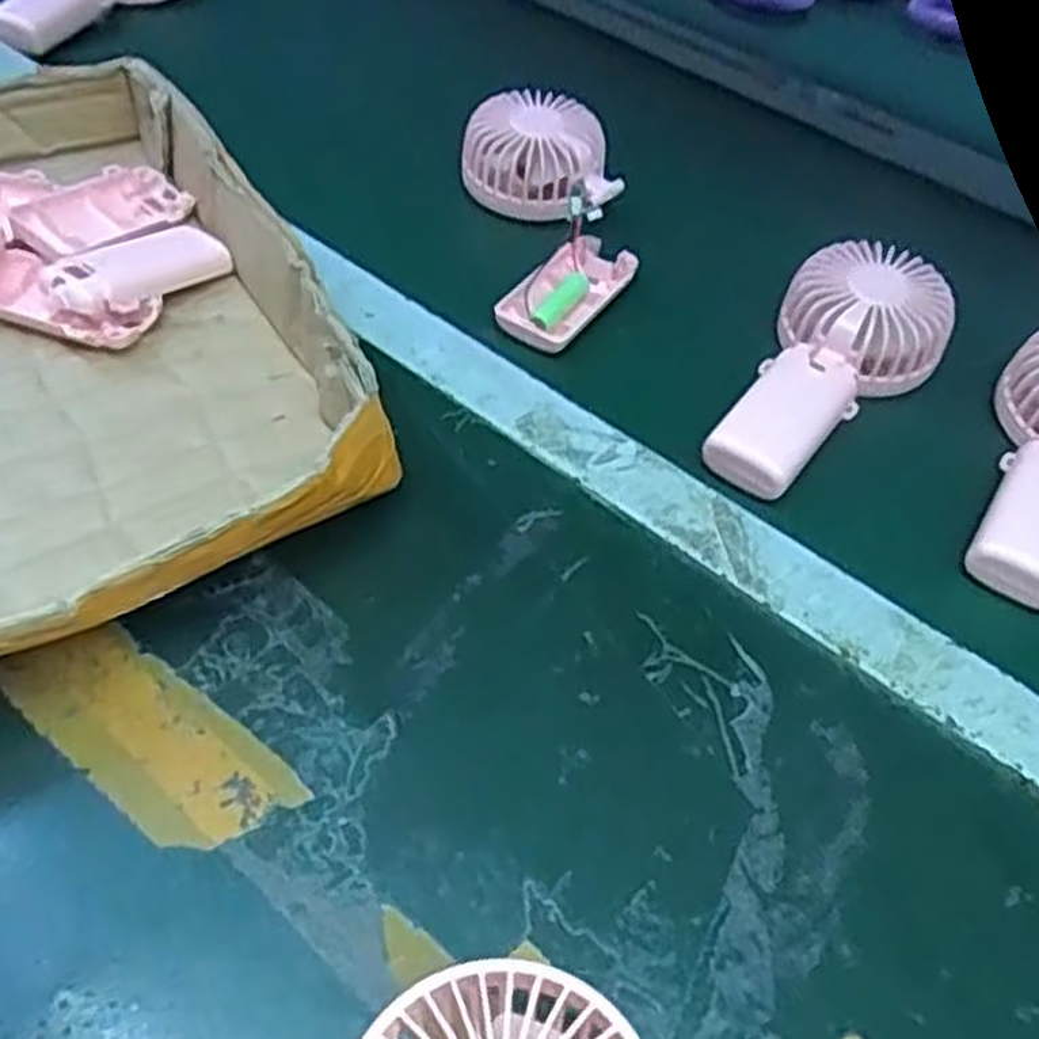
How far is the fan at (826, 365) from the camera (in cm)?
50.9
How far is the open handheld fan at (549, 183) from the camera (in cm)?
58.2
